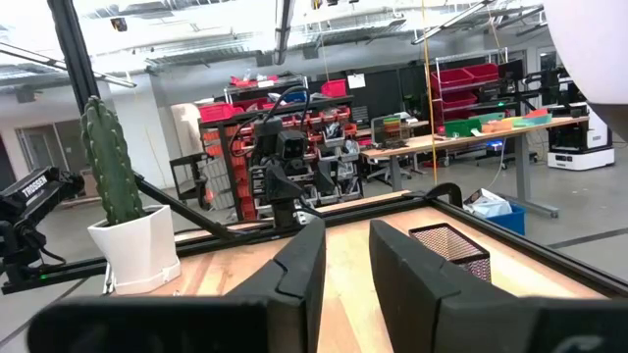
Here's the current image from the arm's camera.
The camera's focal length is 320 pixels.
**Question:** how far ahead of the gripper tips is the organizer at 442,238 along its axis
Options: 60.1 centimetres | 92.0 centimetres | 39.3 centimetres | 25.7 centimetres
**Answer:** 25.7 centimetres

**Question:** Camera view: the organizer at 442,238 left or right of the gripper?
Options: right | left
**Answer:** right

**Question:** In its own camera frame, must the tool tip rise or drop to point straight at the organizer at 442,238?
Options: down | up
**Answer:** down

